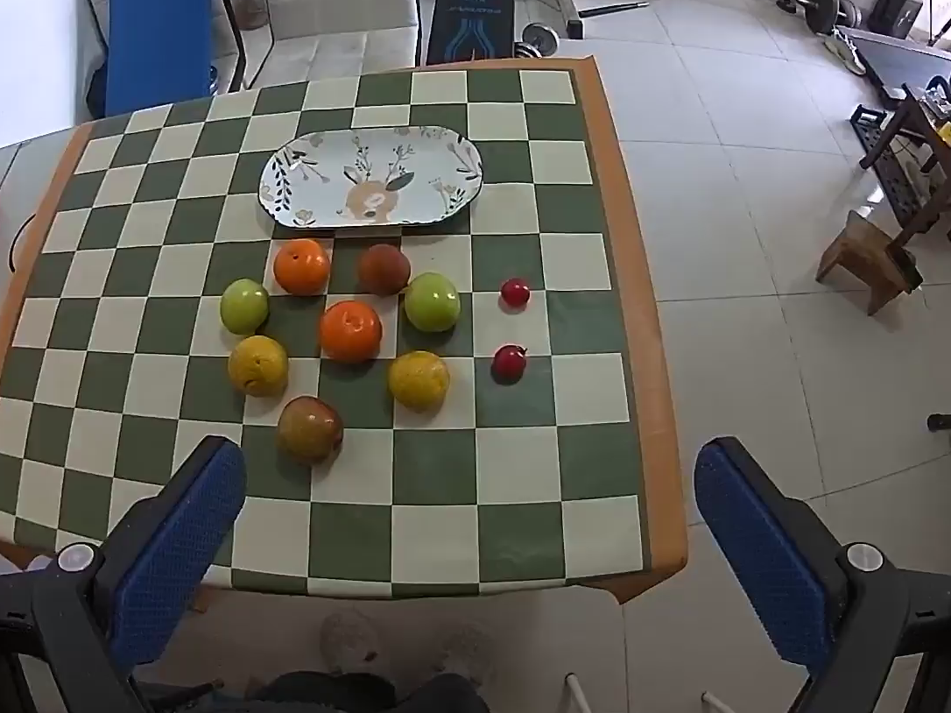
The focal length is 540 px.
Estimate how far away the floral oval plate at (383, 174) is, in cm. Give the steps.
True span ≈ 28.0 cm
Edge pixels: (260, 181), (482, 172)
Span in the image = √((482 − 260)² + (181 − 172)²) = 222 px
Depth = focal length × true span / span in the image = 540 × 28.0 / 222 = 68.1 cm
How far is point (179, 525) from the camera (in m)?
0.083
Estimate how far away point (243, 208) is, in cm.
64.8
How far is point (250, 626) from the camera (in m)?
0.987
